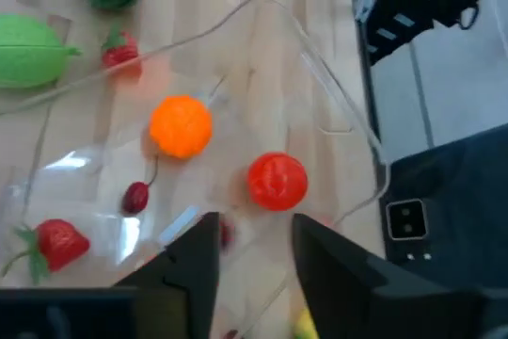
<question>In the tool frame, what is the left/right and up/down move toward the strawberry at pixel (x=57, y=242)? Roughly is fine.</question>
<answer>12 centimetres to the left; 5 centimetres down</answer>
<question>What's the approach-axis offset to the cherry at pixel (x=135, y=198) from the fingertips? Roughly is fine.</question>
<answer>Roughly 11 centimetres</answer>
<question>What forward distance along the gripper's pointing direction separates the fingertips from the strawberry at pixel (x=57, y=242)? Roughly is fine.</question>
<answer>Roughly 7 centimetres</answer>
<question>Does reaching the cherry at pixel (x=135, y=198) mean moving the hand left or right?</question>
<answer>Left</answer>
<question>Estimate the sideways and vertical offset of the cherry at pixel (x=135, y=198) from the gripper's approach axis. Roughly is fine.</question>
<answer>8 centimetres to the left; 4 centimetres down</answer>
